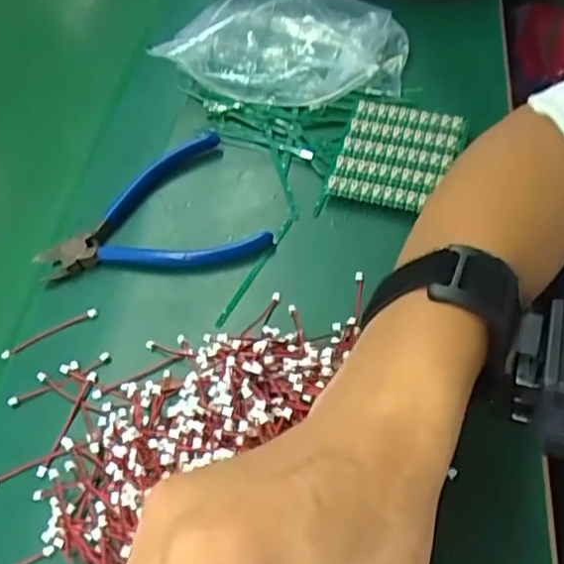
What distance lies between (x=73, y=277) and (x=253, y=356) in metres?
0.14

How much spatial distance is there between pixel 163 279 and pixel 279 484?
24.5 centimetres

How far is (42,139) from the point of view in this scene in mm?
1256

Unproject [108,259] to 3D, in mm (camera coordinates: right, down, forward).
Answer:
(-109, -15, 397)

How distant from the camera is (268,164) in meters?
0.44

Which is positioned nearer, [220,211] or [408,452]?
[408,452]

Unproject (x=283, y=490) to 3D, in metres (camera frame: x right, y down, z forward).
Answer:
(0.001, 0.054, 0.166)

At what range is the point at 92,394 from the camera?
354 millimetres

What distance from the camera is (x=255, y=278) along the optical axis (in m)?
0.39

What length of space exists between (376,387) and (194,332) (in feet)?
0.58

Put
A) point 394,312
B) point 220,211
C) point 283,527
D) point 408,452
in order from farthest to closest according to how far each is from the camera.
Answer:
1. point 220,211
2. point 394,312
3. point 408,452
4. point 283,527

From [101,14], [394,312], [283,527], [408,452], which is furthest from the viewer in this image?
[101,14]

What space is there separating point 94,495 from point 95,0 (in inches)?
38.99

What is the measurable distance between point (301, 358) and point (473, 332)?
0.400ft

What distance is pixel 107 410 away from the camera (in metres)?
0.35

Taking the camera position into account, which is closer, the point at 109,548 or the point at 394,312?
the point at 394,312

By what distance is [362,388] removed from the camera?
0.21 metres

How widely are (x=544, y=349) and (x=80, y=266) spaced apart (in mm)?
280

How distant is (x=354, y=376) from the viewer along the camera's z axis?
21.7cm

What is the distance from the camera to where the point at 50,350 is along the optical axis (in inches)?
14.51

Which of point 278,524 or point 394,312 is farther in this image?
point 394,312

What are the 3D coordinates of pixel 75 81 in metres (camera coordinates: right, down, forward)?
(-0.398, -0.387, 1.200)

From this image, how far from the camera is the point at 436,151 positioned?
0.41 meters
